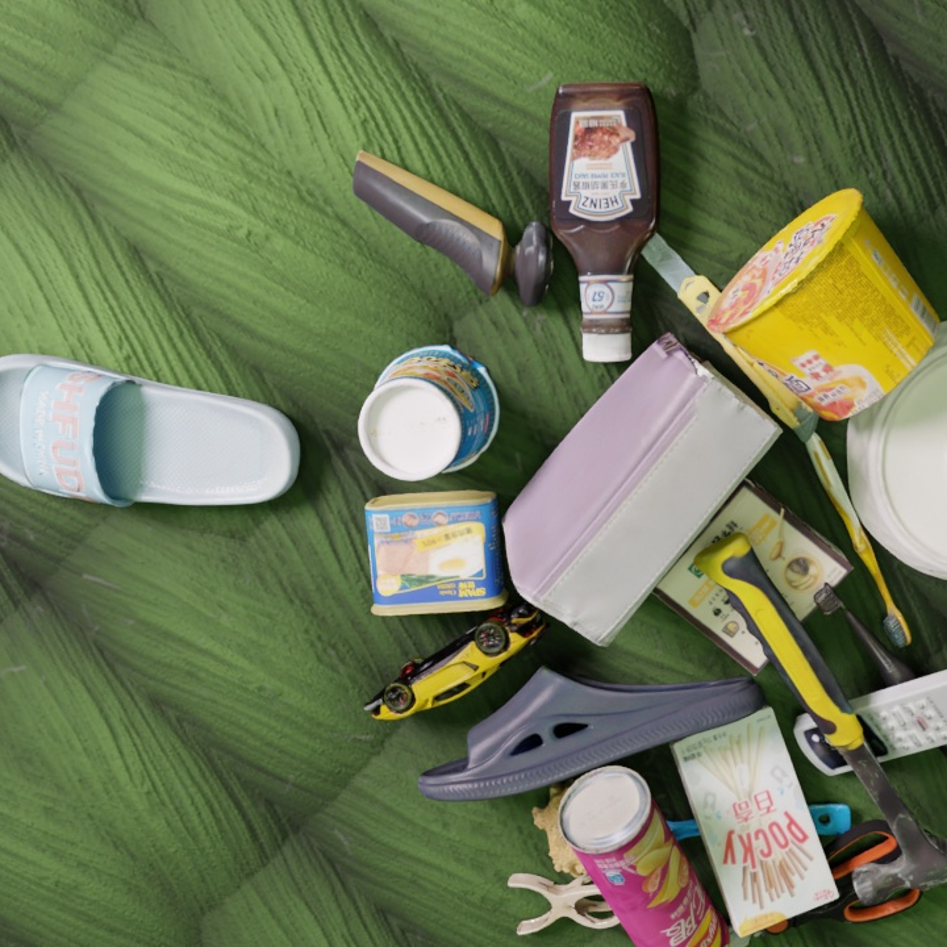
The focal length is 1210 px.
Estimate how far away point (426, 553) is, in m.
0.884
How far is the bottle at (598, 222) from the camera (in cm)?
87.2
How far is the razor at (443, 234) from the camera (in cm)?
87.3
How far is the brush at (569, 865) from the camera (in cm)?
96.5
